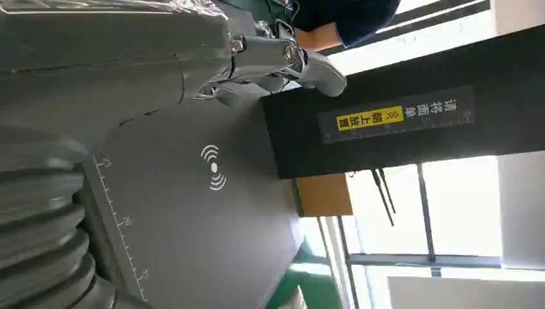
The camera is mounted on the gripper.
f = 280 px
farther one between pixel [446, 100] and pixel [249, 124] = Pixel [249, 124].
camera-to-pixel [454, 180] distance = 107.3 in.
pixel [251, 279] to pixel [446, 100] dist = 14.3 in.
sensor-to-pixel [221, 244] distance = 13.0 in.
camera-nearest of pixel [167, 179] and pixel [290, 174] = Pixel [167, 179].
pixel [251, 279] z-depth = 15.0 in.
